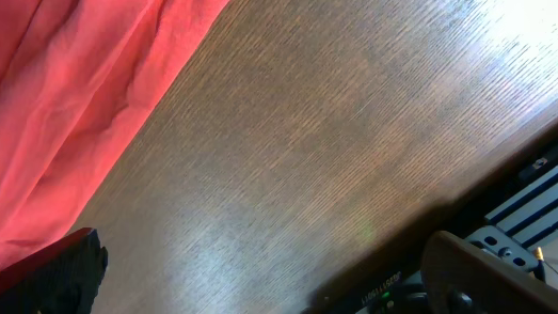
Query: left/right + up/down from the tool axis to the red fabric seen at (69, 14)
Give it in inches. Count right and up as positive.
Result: [-4.3, 1.8]
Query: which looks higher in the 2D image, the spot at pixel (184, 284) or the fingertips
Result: the fingertips
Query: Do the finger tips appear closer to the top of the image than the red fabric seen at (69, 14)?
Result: no
